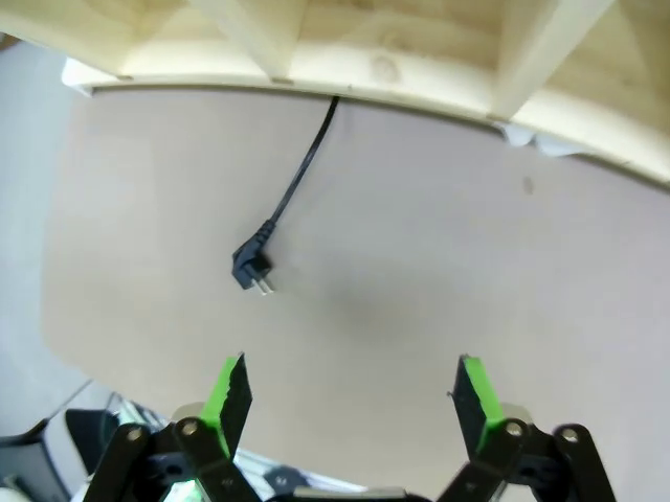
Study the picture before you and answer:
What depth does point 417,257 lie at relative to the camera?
1.146 ft

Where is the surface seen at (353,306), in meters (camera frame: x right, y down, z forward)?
(0.017, 0.046, 0.364)

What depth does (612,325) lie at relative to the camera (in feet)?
1.03

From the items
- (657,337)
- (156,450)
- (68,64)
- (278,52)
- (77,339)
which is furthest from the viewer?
(77,339)

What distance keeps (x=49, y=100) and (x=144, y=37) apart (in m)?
1.73

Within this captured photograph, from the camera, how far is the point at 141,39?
1.034ft

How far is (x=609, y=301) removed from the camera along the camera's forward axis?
1.029 ft

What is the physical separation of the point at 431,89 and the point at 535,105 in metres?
0.09

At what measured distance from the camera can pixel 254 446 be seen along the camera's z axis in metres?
0.39

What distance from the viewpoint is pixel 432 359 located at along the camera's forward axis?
35.2cm

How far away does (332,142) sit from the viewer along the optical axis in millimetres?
358

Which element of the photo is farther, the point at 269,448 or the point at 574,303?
the point at 269,448

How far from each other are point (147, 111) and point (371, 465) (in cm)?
48.6

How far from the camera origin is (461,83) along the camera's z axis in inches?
10.47

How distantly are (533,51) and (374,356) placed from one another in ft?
0.97

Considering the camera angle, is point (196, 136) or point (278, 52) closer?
point (278, 52)

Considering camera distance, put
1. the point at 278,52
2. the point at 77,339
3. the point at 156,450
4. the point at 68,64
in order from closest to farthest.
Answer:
the point at 156,450
the point at 278,52
the point at 68,64
the point at 77,339

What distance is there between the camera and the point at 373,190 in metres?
0.35

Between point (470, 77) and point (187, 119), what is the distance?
0.30 m

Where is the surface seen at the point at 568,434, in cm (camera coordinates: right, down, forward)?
(6.4, 4.8, 8.2)

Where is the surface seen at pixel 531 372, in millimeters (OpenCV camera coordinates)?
(196, 114, 333)

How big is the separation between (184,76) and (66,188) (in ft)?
0.87

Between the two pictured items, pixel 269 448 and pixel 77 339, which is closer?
pixel 269 448
